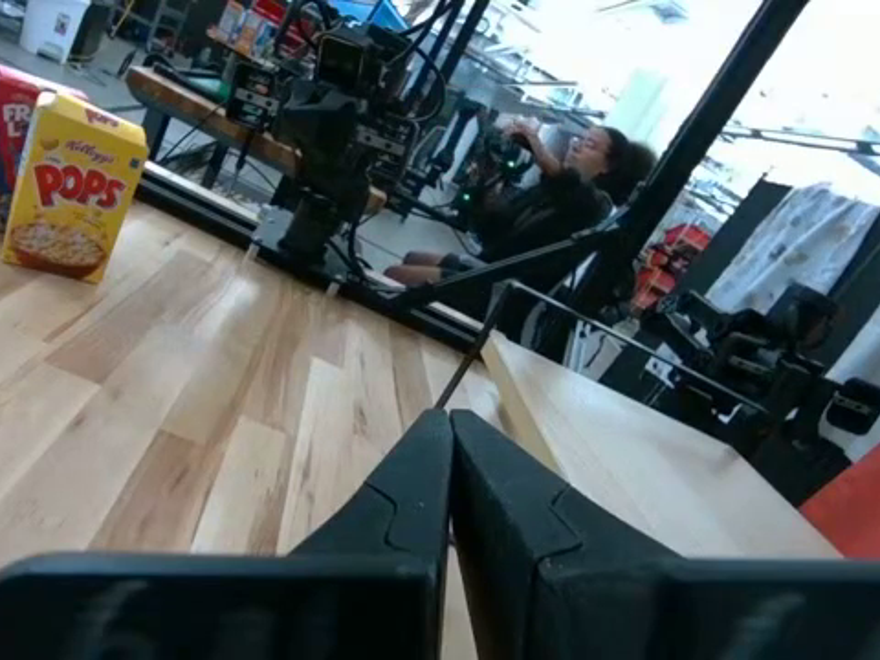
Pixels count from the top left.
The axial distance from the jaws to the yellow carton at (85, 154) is 0.356 m.
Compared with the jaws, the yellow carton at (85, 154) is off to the left.
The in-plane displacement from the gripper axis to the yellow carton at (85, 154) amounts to 0.243 m left and 0.032 m up.
